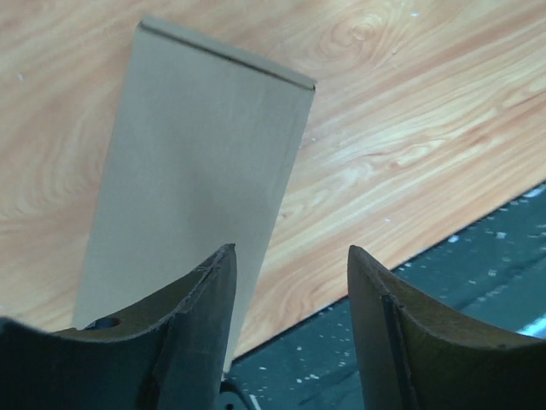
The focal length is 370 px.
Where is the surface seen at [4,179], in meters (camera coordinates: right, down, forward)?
(-0.158, -0.015, 0.226)

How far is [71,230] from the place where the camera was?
0.24 m

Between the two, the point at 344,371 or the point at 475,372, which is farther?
the point at 344,371

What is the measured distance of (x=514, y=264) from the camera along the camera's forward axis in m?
0.29

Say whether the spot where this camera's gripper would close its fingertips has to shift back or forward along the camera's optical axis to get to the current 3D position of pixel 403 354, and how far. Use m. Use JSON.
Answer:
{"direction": "back", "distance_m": 0.077}

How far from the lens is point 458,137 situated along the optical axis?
0.867 feet

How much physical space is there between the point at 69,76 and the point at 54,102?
0.02 m

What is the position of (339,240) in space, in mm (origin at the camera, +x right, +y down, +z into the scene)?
(49, 26, 269)

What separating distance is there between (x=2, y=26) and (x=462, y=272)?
13.63 inches

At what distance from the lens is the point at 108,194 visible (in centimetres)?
18.8

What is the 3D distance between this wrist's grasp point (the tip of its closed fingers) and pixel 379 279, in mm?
52

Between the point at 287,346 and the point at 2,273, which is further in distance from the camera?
the point at 287,346

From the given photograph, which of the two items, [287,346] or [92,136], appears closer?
[92,136]

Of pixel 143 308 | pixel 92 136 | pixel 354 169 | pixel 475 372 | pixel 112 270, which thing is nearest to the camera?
pixel 475 372

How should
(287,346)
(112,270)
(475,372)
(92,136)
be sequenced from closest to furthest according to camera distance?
(475,372), (112,270), (92,136), (287,346)

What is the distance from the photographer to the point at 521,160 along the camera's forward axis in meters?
0.28

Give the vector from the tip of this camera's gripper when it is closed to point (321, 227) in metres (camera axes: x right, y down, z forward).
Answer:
(0.027, -0.003, 0.115)

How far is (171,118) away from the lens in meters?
0.18

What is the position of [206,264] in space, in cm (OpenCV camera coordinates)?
(-2.1, 1.9, 11.9)

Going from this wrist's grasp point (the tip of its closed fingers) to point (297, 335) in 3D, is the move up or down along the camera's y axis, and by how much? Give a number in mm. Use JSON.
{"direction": "down", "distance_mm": 81}

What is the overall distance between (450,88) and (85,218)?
26.0 cm

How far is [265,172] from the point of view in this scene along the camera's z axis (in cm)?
19.7

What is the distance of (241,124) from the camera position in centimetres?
18.8

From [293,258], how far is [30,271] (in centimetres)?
17.1

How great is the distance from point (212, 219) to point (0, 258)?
14.3 cm

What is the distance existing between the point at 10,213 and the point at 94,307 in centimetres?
8.5

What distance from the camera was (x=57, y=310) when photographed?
250mm
